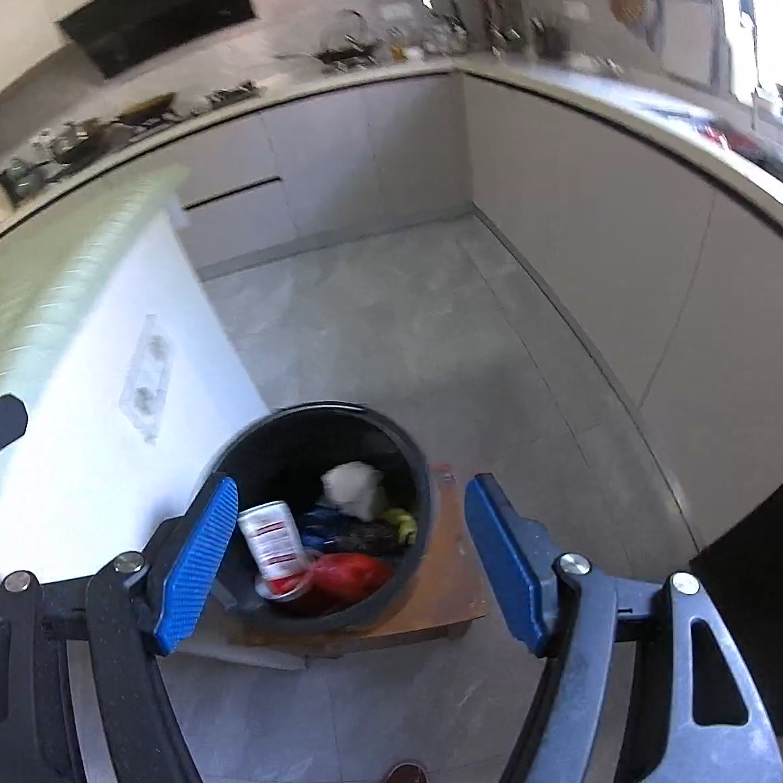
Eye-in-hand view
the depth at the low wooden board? 0.467 m
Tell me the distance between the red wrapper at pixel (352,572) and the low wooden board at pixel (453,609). 0.200 m
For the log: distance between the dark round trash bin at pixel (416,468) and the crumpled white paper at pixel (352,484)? 0.096 m
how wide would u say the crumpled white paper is 0.070 m
